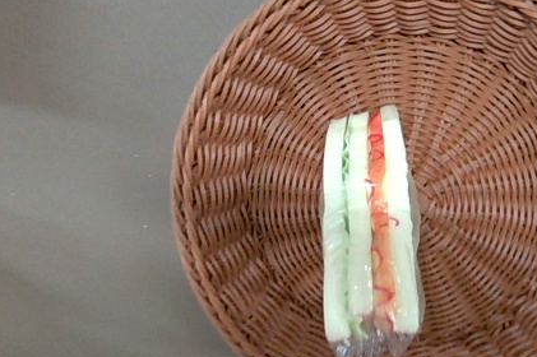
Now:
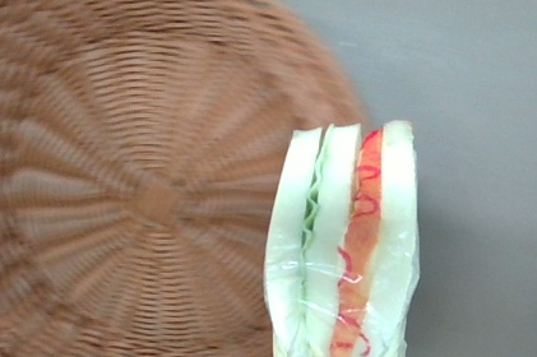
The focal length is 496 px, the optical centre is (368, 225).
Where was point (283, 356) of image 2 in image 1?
moved
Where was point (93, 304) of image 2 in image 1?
[320, 295]
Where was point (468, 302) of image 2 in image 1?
out of view
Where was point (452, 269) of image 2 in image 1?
out of view
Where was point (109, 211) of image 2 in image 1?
hidden
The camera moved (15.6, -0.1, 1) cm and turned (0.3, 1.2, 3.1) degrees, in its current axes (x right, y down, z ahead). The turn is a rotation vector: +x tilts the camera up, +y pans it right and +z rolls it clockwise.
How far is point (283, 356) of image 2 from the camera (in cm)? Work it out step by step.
Match in image 1: it moved, so can't triangulate
Depth ~ 14.1 cm
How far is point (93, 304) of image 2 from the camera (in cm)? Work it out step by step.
Match in image 1: (320, 295)
Lens distortion: small
Corrected for the turn = (320, 295) rotated by (-0.3, -1.2, -3.1) degrees = (313, 301)
Disparity in x = 313 - 93 = 220 px
Pixels from centre = 313 - 368 = -55 px
Depth = (focal length * move right - pixels from centre * move ahead) / disparity = (496 * 15.6 - (-55) * 1) / 220 = (7737.6 - (-55)) / 220 = 7792.6 / 220 = 35.4 cm
